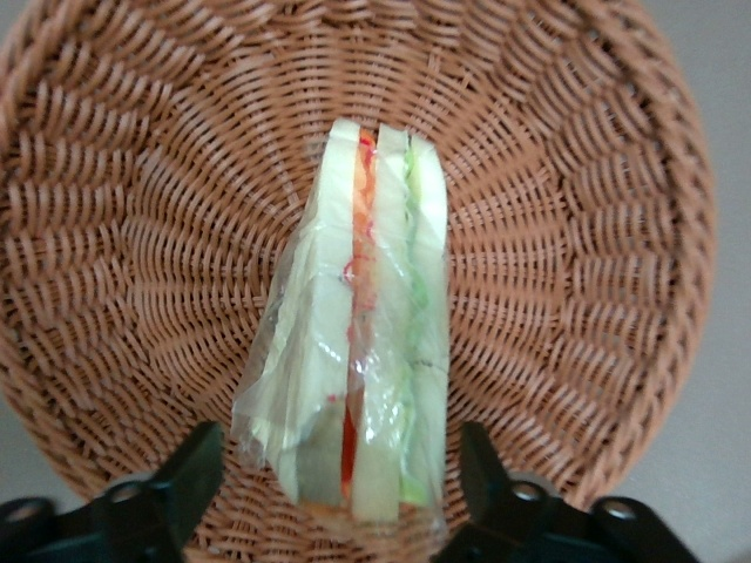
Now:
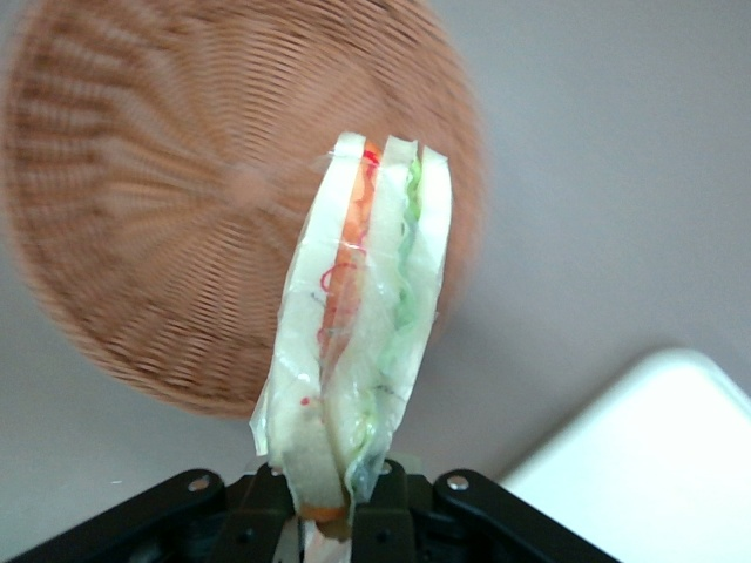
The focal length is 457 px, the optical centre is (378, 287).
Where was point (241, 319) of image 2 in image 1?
hidden
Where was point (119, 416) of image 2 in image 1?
hidden
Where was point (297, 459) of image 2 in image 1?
moved
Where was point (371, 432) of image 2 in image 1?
moved
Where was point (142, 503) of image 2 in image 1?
on the gripper
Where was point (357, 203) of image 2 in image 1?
moved
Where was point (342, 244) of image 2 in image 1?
moved
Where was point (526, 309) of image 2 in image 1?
[648, 477]
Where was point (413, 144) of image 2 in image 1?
moved
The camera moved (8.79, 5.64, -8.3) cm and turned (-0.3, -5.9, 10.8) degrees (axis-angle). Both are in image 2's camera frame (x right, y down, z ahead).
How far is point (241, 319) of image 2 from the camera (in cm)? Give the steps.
In image 1: hidden, so can't triangulate
Estimated depth ~ 31.9 cm
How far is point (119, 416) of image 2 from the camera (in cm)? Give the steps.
In image 1: hidden, so can't triangulate
Estimated depth ~ 36.1 cm
